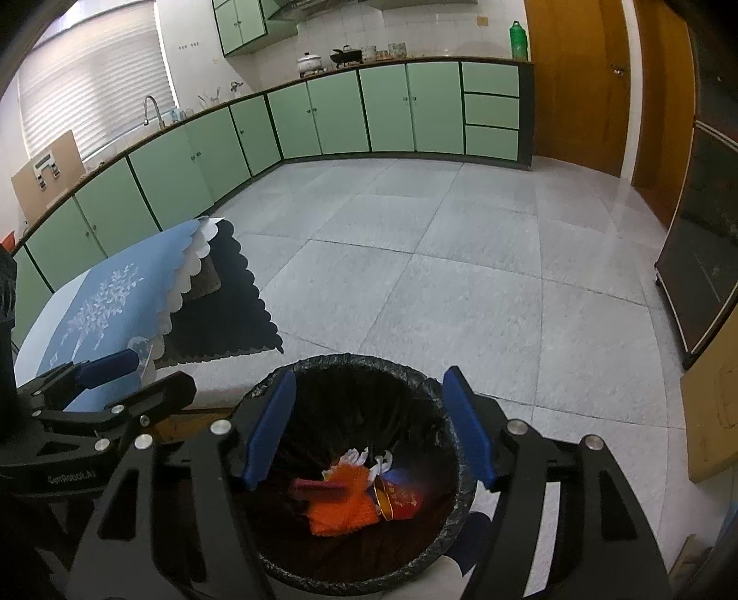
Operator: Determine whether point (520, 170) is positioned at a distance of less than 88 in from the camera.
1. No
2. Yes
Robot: 2
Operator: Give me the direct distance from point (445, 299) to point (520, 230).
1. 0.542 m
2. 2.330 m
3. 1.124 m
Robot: 1
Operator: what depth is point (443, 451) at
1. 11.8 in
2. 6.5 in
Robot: 1
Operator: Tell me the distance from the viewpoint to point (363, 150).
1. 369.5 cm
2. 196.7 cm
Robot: 2
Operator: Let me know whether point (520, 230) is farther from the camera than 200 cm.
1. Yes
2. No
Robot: 2
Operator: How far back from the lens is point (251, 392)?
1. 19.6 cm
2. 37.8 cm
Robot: 2
